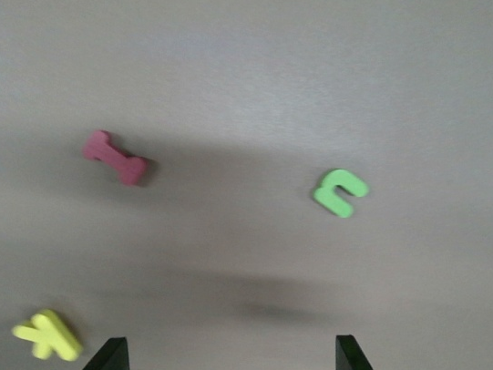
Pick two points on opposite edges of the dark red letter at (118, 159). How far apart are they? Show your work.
Real span ≈ 2.8 cm
Edges: (88, 138), (140, 175)
Span in pixels = √((140 - 88)² + (175 - 138)²) = 64 px
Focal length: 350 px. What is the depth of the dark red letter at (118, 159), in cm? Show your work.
Depth = focal length · real span / span in pixels = 350 · 2.8 / 64 = 15.3 cm
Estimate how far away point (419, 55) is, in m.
0.156
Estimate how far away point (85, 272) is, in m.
0.169
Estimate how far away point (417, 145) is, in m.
0.163
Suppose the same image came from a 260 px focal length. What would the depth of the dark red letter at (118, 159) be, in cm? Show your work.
Depth = focal length · real span / span in pixels = 260 · 2.8 / 64 = 11.4 cm
